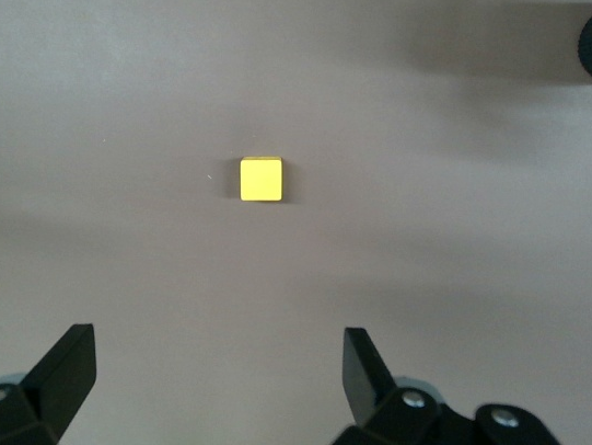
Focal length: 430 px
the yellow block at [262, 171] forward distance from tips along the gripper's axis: 36 cm
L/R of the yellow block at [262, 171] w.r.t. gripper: right
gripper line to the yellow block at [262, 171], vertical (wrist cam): up 3 cm
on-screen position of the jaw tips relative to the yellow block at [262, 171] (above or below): below
